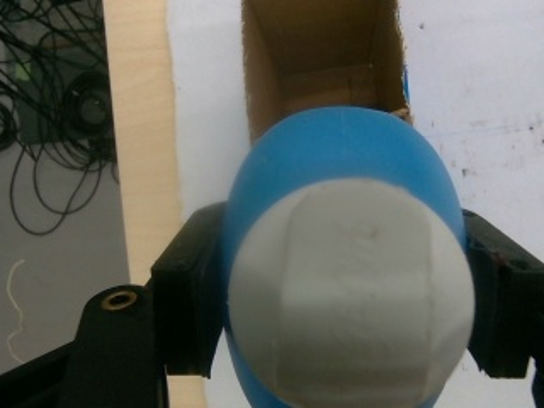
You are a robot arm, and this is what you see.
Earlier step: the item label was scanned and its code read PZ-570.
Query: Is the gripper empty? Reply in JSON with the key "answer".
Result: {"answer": "no"}
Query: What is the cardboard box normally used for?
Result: It is used for holding, storing or shipping things.
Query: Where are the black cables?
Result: on the floor next to the table
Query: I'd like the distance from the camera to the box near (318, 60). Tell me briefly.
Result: 13.9 inches or so.
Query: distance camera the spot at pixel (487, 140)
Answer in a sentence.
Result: The spot at pixel (487, 140) sits about 13.7 inches away.
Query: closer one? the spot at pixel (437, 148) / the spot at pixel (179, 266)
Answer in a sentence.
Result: I'd say the spot at pixel (179, 266).
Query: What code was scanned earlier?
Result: PZ-570
